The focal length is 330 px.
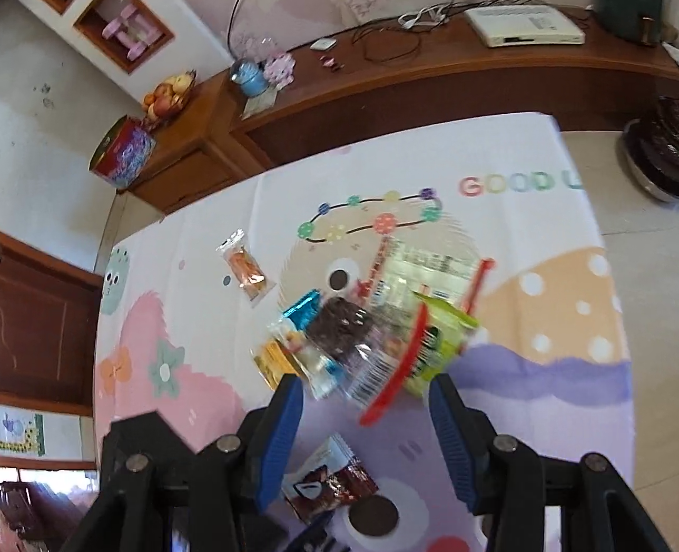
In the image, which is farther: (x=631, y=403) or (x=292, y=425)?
(x=631, y=403)

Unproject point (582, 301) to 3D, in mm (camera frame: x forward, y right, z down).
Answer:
(181, 172, 15)

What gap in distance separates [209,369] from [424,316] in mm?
218

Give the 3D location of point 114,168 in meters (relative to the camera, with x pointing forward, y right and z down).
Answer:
(0.844, -0.759, -0.369)

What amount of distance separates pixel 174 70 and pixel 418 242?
1250 mm

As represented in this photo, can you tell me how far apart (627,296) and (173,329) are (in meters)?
1.068

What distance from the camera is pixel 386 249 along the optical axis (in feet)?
0.787

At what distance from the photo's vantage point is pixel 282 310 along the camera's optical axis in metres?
0.277

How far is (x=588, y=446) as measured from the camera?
147 millimetres

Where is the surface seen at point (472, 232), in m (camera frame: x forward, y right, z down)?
(0.232, 0.102, -0.035)

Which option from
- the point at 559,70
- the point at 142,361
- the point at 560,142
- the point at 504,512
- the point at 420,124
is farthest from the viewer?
the point at 420,124

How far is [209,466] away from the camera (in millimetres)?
67

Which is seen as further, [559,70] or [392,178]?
[559,70]

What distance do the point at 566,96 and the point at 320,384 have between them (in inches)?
43.01

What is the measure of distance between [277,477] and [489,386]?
16.4 cm

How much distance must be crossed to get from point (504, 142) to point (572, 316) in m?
0.163

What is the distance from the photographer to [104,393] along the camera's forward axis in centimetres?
37.0

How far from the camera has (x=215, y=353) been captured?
0.294m

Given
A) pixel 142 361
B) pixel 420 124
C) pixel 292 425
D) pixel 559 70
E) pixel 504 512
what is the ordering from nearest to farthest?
pixel 504 512 < pixel 292 425 < pixel 142 361 < pixel 559 70 < pixel 420 124

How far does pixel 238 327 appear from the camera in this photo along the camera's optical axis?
0.955 ft

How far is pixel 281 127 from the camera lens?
3.174 ft

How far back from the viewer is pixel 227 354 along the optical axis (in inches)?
11.31

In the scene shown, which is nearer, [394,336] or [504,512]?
[504,512]
